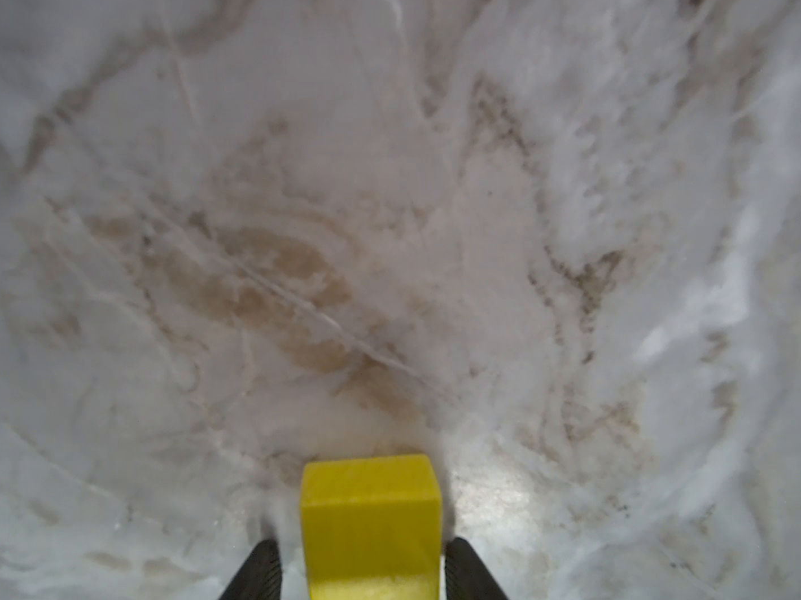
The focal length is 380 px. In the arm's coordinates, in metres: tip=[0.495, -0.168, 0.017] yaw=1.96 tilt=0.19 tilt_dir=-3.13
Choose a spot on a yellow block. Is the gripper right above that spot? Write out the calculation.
Yellow block: at (368, 501)
Where the gripper would land: (364, 557)
Error right in the picture ≈ 0.000 m
Error up in the picture ≈ 0.026 m
Picture right, in the arm's axes = (cos(yaw), sin(yaw)) = (cos(1.96), sin(1.96)) = (-0.379, 0.925)
Picture up, in the arm's axes = (-sin(yaw), cos(yaw)) = (-0.925, -0.379)
Move = error right * picture right + error up * picture up = 0.000 * (-0.379, 0.925) + 0.026 * (-0.925, -0.379) = (-0.024, -0.010) m
New position = tip + move = (0.495, -0.168) + (-0.024, -0.010) = (0.471, -0.178) m
Distance to move = sqrt((-0.024)^2 + (-0.010)^2) = 0.026 m
Lined up (within 0.02 m)? 0.026 >= 0.02, so no
